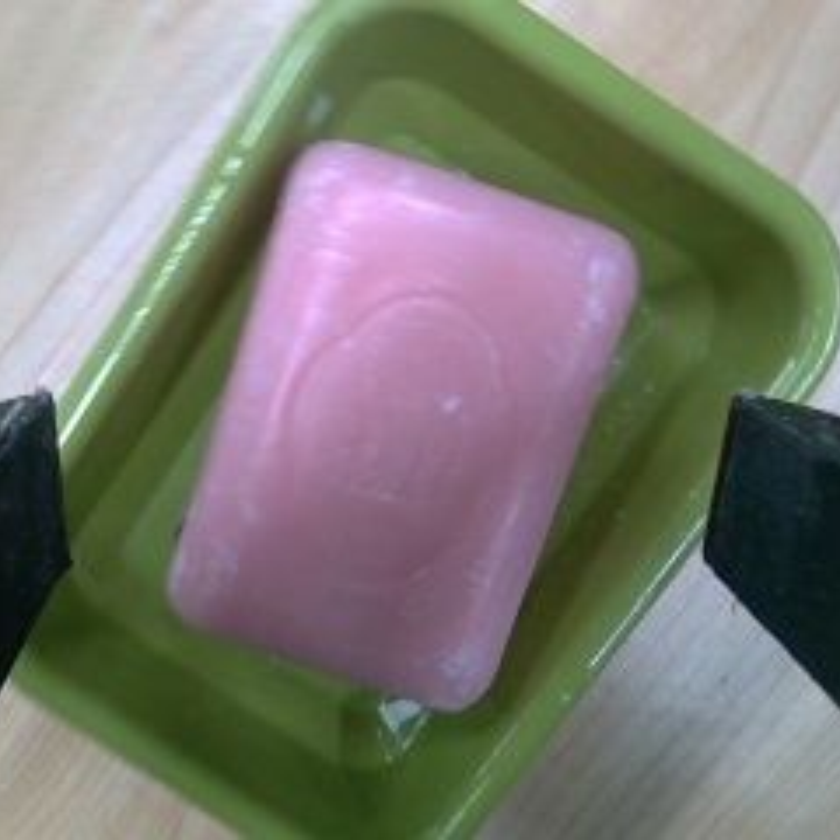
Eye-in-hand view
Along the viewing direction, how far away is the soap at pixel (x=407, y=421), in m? 0.106 m
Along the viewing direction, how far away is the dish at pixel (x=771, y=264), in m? 0.111 m
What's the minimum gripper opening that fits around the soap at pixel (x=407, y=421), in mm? 50 mm
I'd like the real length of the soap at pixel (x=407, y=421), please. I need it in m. 0.074 m
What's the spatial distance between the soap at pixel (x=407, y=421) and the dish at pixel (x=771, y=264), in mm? 59 mm
